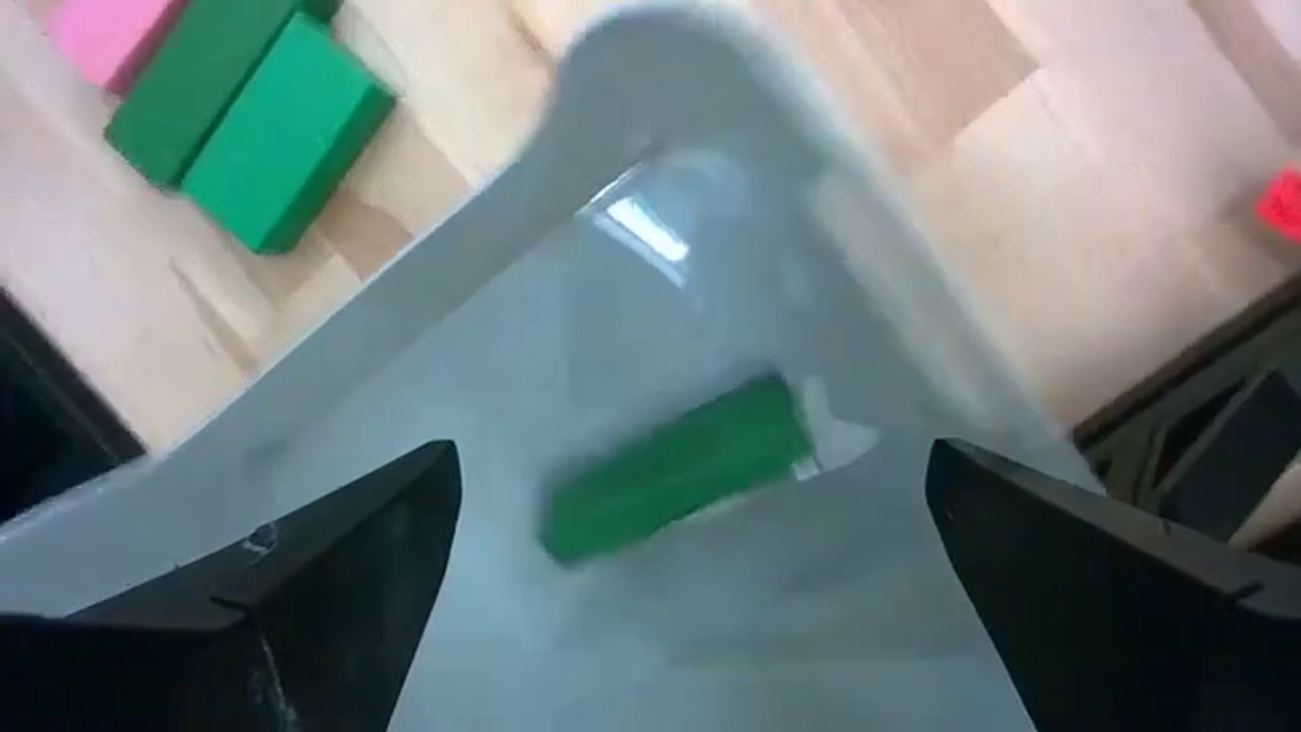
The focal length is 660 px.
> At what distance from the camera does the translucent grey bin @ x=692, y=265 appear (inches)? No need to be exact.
Approx. 7 inches
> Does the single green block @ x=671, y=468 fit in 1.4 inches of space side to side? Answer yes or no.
Yes
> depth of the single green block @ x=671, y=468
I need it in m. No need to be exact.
Approx. 0.17 meters
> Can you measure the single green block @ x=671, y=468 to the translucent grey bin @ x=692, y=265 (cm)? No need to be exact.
Approx. 6 centimeters
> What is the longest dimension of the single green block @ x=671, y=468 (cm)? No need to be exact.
Approx. 8 centimeters
